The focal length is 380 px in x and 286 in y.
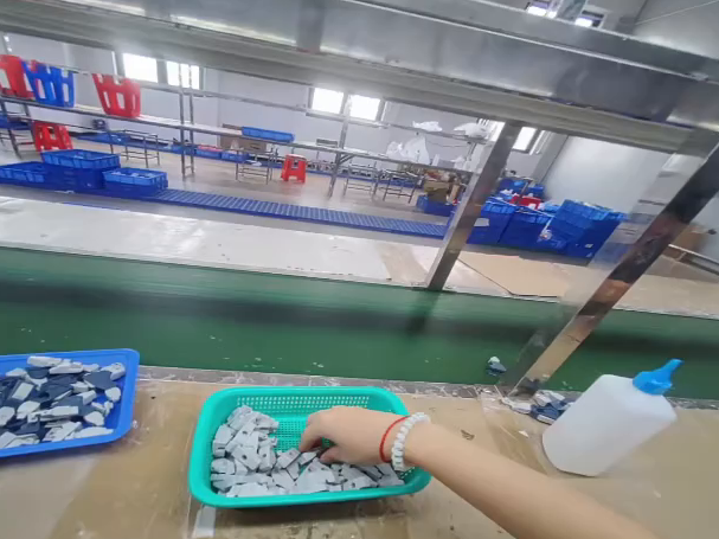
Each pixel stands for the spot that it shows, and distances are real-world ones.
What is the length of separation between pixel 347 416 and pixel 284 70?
590 mm

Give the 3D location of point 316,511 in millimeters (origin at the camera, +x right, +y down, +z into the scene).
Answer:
(-39, 293, 300)

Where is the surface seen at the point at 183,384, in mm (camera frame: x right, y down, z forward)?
(-219, 189, 436)

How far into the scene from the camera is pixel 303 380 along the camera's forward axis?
488mm

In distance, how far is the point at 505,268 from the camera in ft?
3.507

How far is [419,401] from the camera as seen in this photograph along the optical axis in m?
0.487

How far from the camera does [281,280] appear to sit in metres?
0.741

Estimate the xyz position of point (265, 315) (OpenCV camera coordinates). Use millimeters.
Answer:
(-169, 111, 657)

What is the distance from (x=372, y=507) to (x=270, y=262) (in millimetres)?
704

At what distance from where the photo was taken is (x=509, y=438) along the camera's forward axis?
1.456 ft

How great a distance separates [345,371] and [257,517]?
27.0 cm

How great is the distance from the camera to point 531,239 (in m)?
4.268

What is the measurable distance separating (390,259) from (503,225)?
10.940ft

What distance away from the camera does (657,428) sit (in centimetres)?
35.4

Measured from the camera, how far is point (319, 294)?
2.445ft

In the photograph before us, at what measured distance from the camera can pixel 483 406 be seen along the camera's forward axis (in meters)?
0.498

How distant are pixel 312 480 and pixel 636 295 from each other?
1.223 metres
